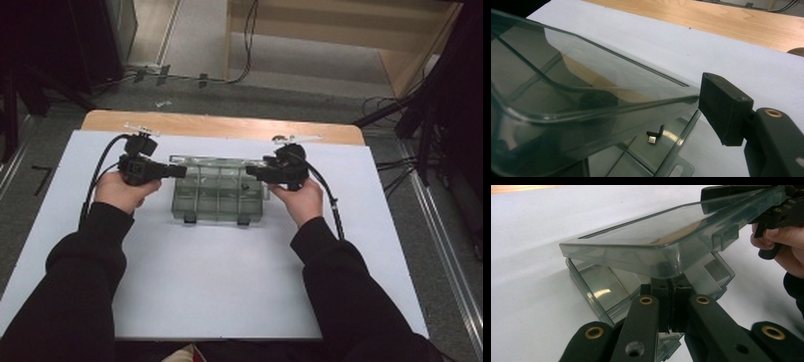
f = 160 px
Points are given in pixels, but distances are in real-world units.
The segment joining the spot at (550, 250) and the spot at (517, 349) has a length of 105 millimetres.
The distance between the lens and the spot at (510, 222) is 181 millimetres.
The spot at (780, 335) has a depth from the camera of 56 millimetres.
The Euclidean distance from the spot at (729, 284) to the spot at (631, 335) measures 284 millimetres.
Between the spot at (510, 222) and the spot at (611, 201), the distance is 139 millimetres.
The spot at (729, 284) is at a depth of 291 millimetres.
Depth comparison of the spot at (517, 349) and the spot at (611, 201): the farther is the spot at (611, 201).
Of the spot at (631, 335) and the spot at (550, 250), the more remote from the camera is the spot at (550, 250).
